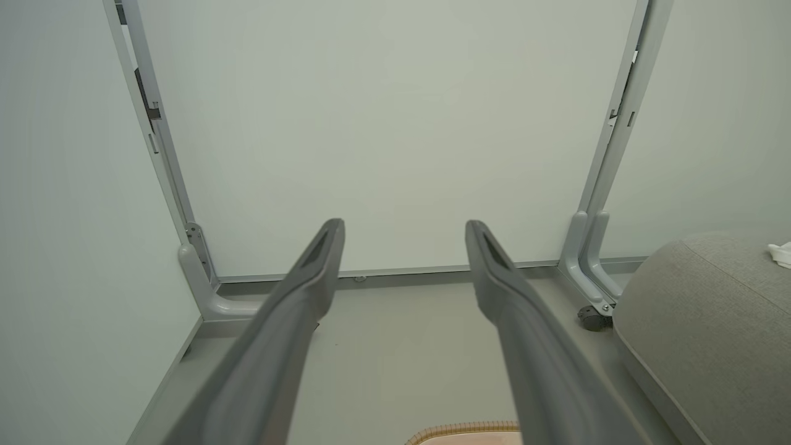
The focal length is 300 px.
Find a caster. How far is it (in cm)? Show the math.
Pixel: (594, 320)
Opposite edges: (578, 311), (605, 326)
Apparent span = √((605 − 578)² + (326 − 311)²) = 31 px
Actual span ≈ 7.0 cm
Depth = focal length × actual span / apparent span = 300 × 7.0 / 31 = 67.7 cm
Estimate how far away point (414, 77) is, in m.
0.603
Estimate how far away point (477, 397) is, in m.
0.585
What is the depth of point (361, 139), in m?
0.646
